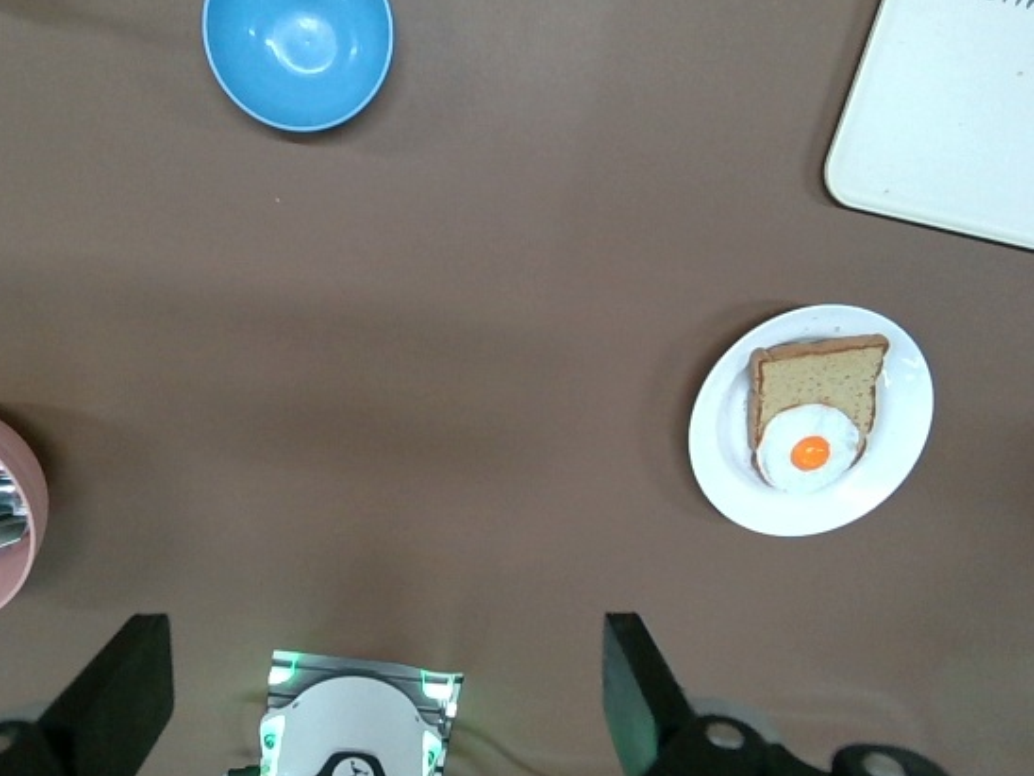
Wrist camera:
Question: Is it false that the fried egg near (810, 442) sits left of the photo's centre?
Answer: Yes.

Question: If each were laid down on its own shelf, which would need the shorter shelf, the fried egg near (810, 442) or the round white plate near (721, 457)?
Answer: The fried egg.

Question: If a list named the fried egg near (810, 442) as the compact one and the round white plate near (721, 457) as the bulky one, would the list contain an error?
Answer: No.

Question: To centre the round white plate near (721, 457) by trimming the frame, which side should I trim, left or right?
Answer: Left.

